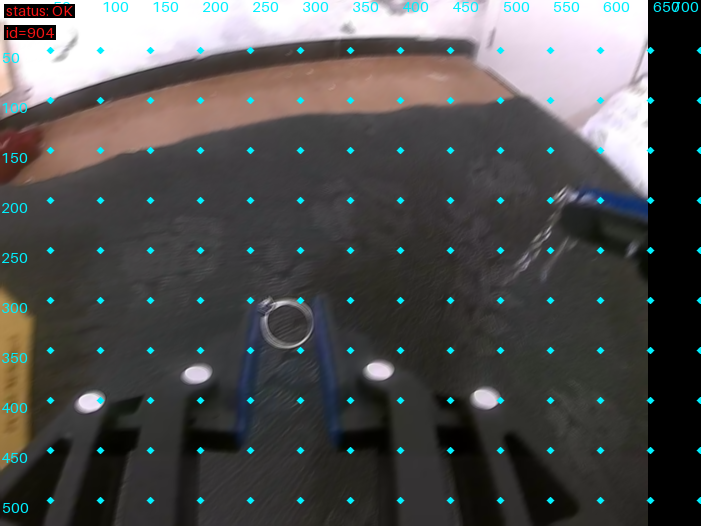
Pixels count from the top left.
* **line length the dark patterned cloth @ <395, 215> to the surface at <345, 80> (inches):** 48.6
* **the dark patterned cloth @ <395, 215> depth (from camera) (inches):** 11.5
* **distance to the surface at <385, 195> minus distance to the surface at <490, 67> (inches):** -46.1
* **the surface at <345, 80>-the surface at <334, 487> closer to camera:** surface at <334, 487>
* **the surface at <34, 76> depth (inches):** 36.0
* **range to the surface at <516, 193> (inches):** 12.6
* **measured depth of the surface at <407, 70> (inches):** 55.0
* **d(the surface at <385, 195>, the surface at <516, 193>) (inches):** 5.8
